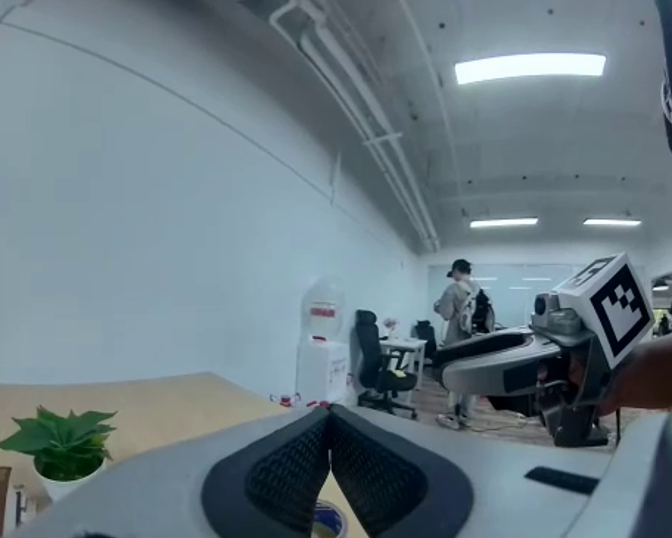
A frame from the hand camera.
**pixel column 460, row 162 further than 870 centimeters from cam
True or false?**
False.

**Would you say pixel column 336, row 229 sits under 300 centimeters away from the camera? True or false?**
True.

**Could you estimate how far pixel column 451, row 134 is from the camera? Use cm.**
211.0 centimeters.

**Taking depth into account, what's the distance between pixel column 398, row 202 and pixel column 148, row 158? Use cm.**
400.3 centimeters.

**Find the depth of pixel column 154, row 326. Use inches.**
30.7 inches.

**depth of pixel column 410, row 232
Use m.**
4.807 meters.

